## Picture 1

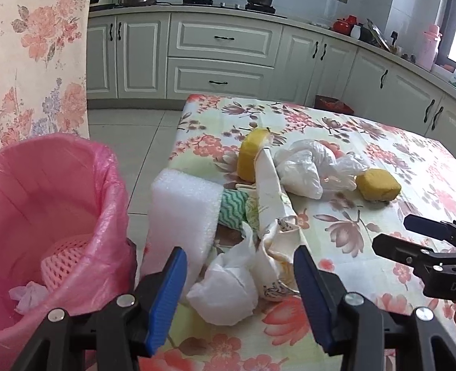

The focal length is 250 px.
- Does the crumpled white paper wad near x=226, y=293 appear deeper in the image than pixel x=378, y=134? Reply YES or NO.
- NO
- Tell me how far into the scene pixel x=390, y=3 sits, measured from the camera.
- 121.1 cm
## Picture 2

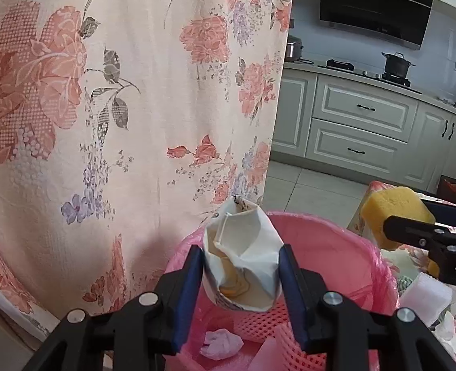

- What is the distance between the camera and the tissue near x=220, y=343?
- 31.3 cm
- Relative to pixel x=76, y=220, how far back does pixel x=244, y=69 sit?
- 27.4 cm
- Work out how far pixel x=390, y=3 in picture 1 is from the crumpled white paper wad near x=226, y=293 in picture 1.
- 218.4 cm
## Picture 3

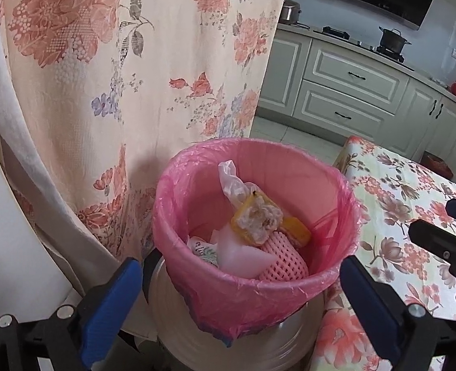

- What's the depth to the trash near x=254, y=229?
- 33.6 cm
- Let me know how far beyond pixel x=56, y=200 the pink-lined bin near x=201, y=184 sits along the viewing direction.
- 21.8 cm
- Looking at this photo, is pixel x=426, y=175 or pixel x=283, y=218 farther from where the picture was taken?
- pixel x=426, y=175
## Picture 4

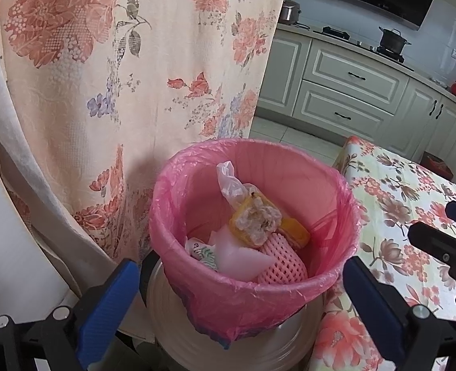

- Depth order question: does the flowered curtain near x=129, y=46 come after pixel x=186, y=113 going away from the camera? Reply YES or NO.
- NO
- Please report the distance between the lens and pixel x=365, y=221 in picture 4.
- 36.2 cm
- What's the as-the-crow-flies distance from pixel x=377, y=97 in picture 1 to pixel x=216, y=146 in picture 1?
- 138.4 cm
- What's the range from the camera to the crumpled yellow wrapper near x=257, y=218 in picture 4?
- 33.6 cm
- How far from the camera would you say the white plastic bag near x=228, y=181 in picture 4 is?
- 34.4 cm
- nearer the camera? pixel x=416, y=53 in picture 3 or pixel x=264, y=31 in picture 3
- pixel x=264, y=31 in picture 3
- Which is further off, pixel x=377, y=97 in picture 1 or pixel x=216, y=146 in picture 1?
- pixel x=377, y=97 in picture 1
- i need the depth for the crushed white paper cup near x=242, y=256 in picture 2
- 11.2 cm
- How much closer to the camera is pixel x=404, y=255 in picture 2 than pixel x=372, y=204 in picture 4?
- 6.7 cm
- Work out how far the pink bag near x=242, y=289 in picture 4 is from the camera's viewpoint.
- 18.1 cm
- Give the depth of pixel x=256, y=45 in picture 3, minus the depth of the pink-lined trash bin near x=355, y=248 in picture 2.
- 27.2 cm
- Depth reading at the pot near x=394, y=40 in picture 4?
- 131.0 cm
